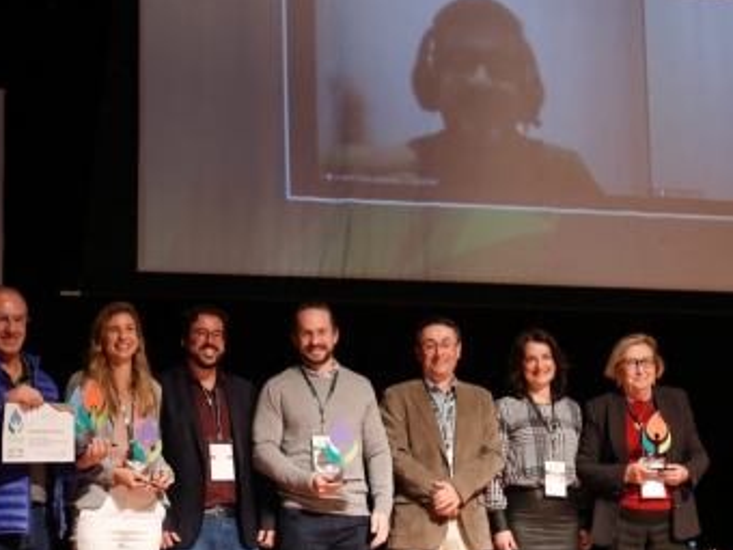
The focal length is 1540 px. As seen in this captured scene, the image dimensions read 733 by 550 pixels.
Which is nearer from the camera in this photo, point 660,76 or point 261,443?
point 261,443

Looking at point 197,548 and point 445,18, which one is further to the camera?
point 445,18

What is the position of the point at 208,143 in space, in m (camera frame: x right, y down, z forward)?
(-0.55, -0.46, 5.37)

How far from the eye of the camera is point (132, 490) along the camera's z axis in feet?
15.0

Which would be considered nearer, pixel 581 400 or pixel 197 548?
pixel 197 548

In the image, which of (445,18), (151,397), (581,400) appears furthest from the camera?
(581,400)

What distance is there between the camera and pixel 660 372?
5.59 m

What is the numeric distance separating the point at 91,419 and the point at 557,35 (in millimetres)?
2370

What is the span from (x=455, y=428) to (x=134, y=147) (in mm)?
1512

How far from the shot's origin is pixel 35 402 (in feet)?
14.1

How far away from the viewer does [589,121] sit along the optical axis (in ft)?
18.9

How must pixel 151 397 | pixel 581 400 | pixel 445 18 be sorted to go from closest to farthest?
pixel 151 397, pixel 445 18, pixel 581 400

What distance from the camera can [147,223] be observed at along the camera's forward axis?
207 inches

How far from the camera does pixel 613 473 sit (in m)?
5.37

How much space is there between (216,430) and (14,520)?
2.52 feet

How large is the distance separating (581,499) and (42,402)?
2.15 meters

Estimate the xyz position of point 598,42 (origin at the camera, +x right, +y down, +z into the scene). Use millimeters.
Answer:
(867, -872, 5819)

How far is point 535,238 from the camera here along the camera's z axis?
18.6ft

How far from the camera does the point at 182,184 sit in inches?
209

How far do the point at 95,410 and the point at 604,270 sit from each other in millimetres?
2100

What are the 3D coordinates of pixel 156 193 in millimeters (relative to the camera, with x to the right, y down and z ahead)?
(-724, -282, 5282)

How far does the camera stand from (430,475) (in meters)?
5.09

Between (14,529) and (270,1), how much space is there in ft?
7.10
